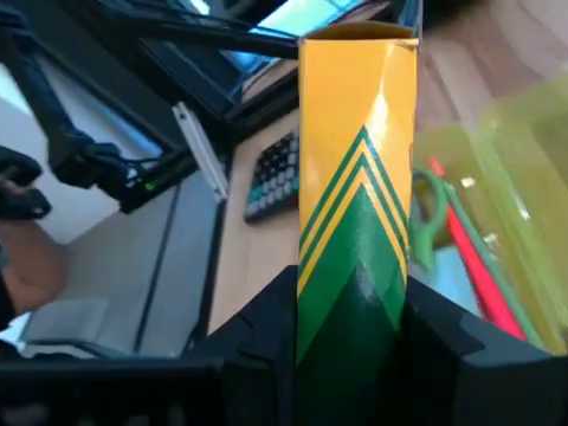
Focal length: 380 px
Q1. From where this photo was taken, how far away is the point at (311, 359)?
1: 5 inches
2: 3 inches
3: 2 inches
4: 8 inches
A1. 2

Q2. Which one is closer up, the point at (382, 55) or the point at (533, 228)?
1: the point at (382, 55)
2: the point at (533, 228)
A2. 1

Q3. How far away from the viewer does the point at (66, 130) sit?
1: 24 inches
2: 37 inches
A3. 1

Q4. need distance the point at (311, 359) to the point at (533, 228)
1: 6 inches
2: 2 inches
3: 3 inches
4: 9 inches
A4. 4

